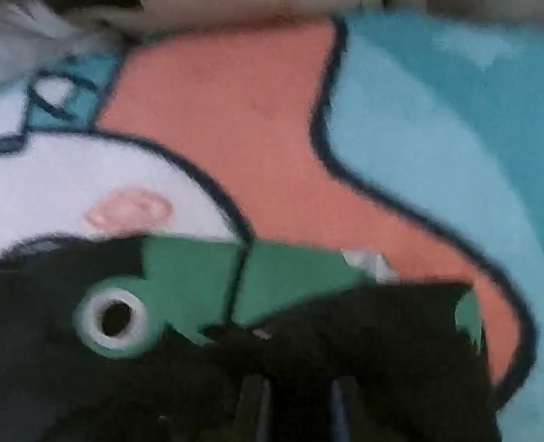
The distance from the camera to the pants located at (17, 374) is 15.7 centimetres.
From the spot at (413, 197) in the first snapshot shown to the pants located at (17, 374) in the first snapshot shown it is 18.2 centimetres.
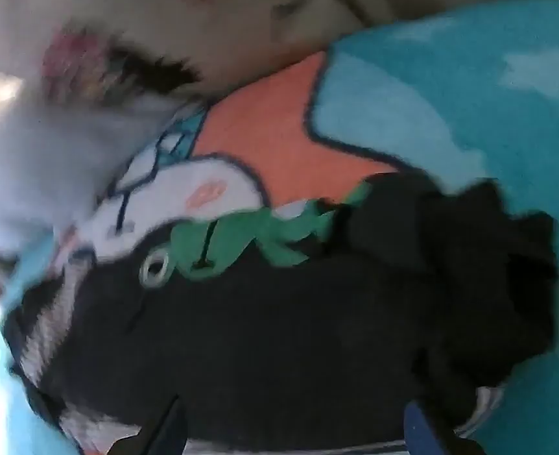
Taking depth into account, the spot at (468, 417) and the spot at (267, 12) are 28.4 centimetres apart.
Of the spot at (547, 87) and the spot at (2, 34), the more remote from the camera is the spot at (2, 34).
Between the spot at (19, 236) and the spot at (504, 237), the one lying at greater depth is the spot at (19, 236).
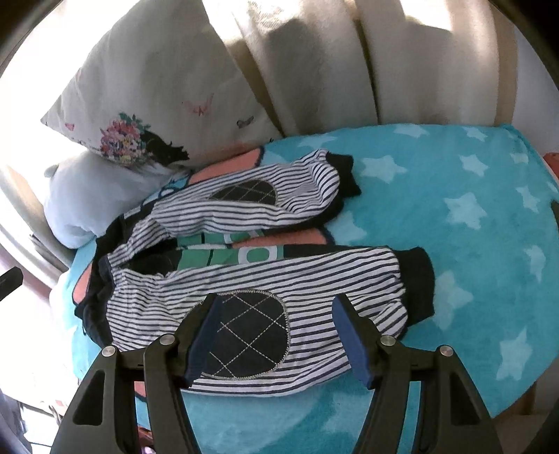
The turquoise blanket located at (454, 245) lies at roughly 14.7 centimetres from the camera.
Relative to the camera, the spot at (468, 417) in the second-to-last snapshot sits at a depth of 12.0 centimetres.
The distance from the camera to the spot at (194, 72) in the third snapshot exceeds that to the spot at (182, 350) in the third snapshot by 11.0 centimetres.
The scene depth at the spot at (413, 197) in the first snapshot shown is 20.3 centimetres.
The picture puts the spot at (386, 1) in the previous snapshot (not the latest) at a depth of 28.6 centimetres.
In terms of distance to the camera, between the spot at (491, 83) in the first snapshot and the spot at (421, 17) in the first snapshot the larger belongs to the spot at (421, 17) in the first snapshot.
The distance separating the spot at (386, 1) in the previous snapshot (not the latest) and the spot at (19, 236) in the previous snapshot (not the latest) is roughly 50.1 centimetres.
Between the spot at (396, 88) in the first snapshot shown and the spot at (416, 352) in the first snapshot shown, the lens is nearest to the spot at (416, 352) in the first snapshot shown.
